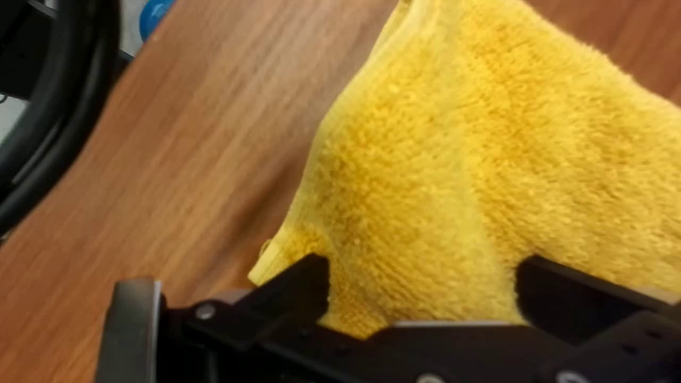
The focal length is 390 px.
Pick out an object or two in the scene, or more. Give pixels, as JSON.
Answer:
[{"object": "black cable", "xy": [54, 114]}]

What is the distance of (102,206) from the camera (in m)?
0.155

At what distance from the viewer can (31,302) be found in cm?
15.9

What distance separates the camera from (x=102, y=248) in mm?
156

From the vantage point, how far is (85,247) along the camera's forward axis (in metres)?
0.156

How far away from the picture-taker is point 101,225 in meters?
0.156

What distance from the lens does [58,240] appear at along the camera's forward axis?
157 millimetres

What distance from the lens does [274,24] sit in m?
0.148

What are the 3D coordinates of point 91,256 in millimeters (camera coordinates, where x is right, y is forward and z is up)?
(-101, 157, -25)

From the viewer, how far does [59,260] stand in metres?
0.157
